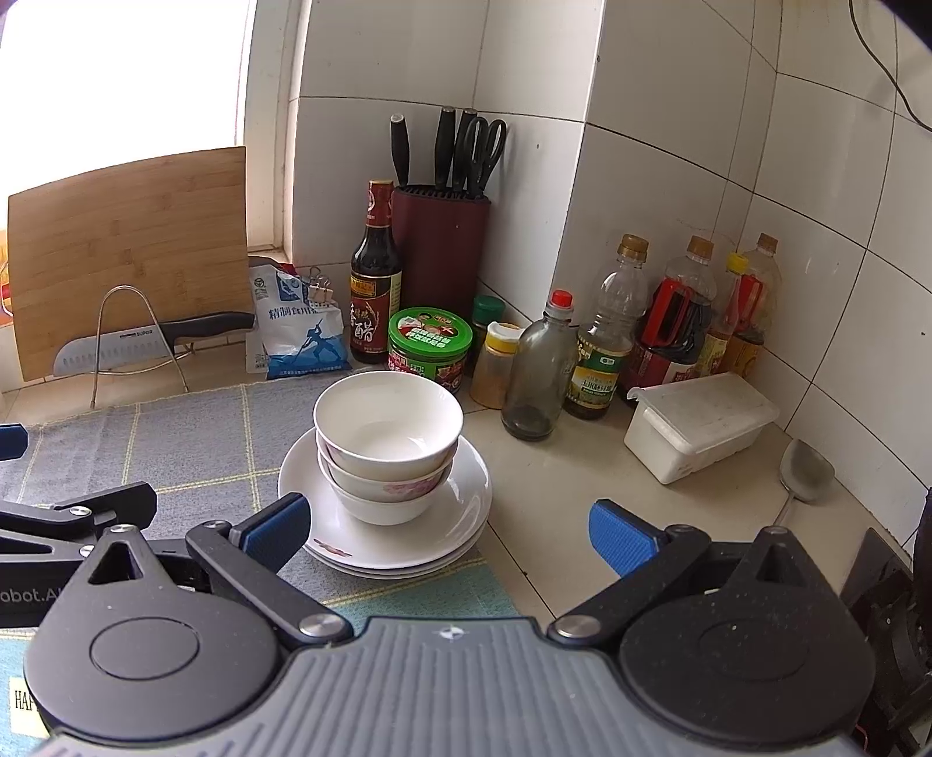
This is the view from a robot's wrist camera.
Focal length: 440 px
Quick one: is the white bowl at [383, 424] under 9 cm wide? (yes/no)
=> No
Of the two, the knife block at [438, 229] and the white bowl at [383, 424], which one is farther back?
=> knife block
